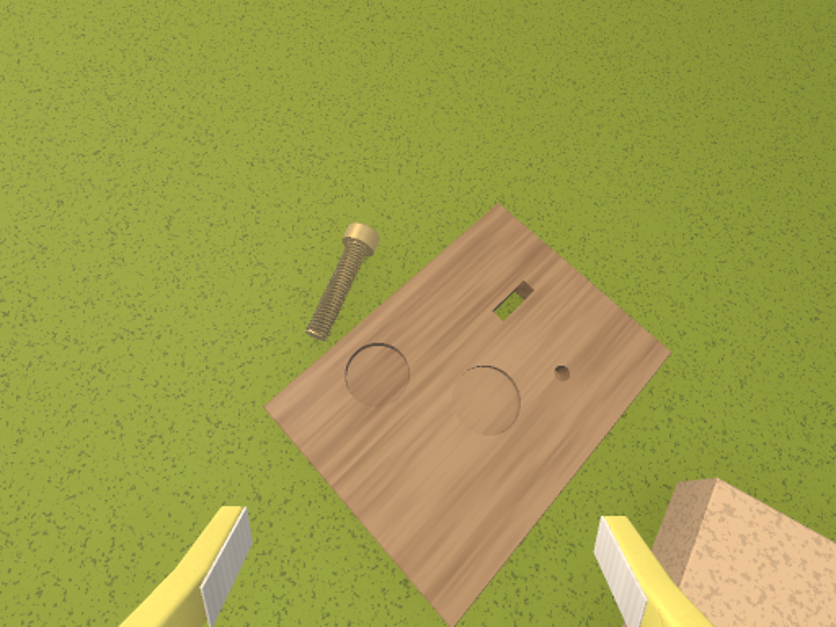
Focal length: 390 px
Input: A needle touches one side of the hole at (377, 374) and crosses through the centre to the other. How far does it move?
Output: 1.0 inches
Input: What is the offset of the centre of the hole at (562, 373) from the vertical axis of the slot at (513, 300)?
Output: 1.4 inches
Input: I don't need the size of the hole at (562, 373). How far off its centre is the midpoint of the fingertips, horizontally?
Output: 3.1 inches
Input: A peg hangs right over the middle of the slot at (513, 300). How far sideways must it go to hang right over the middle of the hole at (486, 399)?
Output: 1.8 inches
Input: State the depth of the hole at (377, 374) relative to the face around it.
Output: 0.2 inches
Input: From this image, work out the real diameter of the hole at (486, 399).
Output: 1.1 inches
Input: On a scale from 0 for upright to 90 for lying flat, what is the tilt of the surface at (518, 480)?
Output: 90 degrees
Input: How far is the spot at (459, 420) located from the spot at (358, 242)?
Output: 3.4 inches
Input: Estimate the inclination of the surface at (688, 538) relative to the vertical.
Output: 12 degrees
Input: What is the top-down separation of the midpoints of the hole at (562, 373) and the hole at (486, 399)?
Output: 1.3 inches
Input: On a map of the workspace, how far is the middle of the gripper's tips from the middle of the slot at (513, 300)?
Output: 3.7 inches
